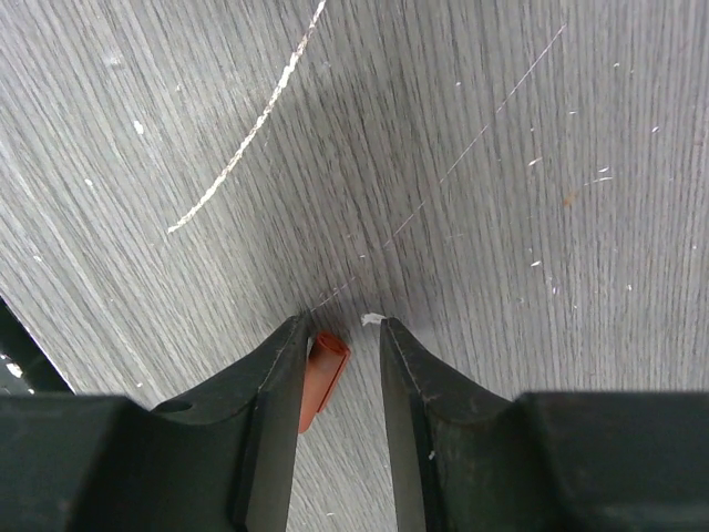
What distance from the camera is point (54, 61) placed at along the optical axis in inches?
4.34

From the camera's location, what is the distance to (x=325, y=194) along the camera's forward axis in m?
0.130

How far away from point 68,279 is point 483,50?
0.466 ft

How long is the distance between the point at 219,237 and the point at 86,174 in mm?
41

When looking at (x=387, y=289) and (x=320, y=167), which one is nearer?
(x=320, y=167)

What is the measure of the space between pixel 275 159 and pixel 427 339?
0.082 m

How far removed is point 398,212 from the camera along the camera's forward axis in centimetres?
13.4

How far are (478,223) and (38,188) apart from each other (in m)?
0.132

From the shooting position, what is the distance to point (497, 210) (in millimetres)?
135

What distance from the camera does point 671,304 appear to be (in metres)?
0.155

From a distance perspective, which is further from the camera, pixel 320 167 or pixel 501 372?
pixel 501 372

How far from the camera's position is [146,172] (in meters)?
0.124

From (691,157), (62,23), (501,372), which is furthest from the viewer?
(501,372)

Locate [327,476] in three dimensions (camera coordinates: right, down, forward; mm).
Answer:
(-9, 89, 189)

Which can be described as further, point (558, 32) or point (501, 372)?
point (501, 372)

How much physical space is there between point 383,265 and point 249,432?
0.084 metres

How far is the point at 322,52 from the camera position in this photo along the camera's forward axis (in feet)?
0.369

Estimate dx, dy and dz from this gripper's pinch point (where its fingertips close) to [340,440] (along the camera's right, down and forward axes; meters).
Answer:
(-0.001, 0.052, 0.029)

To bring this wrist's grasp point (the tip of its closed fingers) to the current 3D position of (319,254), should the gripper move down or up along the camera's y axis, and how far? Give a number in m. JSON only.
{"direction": "up", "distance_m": 0.023}

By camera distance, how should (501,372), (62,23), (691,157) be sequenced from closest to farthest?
(62,23) < (691,157) < (501,372)

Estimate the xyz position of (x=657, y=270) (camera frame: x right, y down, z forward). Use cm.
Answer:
(10.6, 0.0, 14.8)

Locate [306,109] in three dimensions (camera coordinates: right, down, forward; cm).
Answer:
(-1.2, -4.4, 11.9)

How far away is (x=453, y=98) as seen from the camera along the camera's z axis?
4.69 inches

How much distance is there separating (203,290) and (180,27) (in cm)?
7.7

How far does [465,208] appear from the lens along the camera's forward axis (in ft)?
0.441

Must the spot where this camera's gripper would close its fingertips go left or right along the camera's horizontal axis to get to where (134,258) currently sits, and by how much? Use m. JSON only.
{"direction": "left", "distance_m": 0.065}

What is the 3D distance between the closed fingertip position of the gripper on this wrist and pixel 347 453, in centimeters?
6.8
